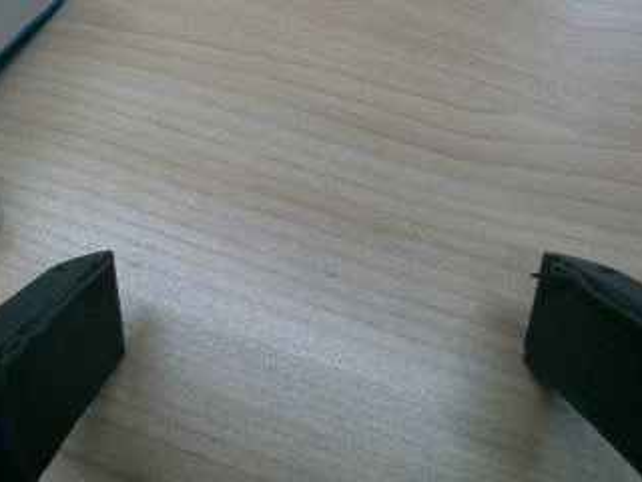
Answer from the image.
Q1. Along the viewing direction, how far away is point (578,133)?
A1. Point (578,133) sits about 5.2 in away.

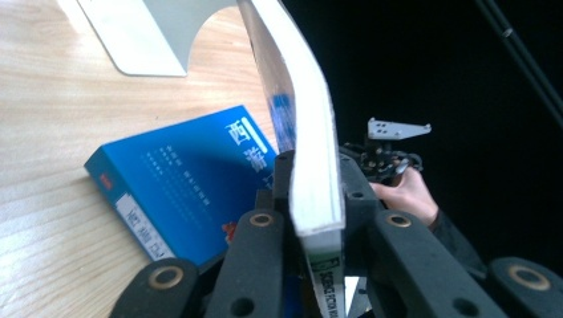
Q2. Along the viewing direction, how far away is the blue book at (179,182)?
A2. The blue book at (179,182) sits about 8.6 in away.

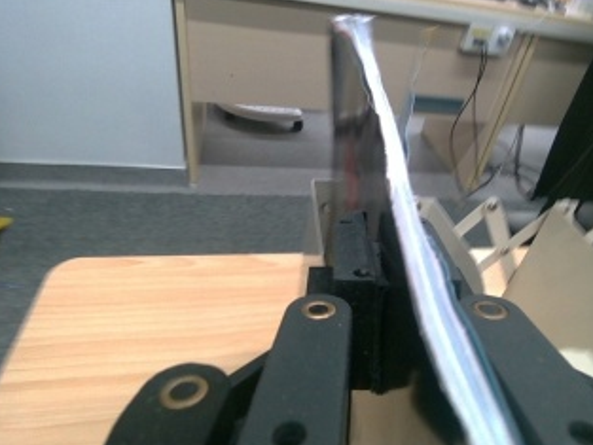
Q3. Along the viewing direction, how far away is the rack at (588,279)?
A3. The rack at (588,279) sits about 11.1 in away.

